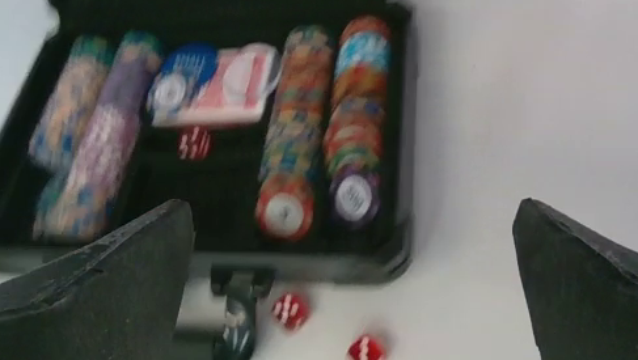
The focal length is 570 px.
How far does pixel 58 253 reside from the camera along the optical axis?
389mm

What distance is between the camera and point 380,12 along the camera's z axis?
424 millimetres

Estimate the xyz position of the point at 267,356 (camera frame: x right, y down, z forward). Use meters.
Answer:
(-0.031, 0.111, 0.365)

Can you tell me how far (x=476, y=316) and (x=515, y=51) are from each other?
212mm

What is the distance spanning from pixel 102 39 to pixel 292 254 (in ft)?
0.91

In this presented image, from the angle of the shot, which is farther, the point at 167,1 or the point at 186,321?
the point at 167,1

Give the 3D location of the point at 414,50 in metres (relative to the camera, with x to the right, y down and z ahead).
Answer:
(0.079, -0.107, 0.456)

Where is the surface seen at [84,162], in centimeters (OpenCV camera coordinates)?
(-17.0, -1.3, 42.2)

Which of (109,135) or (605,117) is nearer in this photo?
(605,117)

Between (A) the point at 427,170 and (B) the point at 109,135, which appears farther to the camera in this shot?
(B) the point at 109,135

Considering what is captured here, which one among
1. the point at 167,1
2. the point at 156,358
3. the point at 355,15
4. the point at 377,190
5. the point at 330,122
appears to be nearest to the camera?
the point at 156,358

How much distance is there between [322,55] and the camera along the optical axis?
429 millimetres

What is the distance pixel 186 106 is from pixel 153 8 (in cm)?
9.6

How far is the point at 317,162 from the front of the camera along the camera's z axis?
0.39m

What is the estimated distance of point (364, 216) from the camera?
0.37 m

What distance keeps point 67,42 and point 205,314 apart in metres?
0.27

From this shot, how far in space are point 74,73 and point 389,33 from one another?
262mm

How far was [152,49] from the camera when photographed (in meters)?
0.48

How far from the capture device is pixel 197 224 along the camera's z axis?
0.41 metres

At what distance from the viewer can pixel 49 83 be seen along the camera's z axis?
49.2cm

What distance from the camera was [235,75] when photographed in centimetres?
45.3

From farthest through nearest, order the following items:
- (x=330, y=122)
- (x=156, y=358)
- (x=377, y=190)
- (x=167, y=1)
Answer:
(x=167, y=1), (x=330, y=122), (x=377, y=190), (x=156, y=358)

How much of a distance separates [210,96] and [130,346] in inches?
13.99
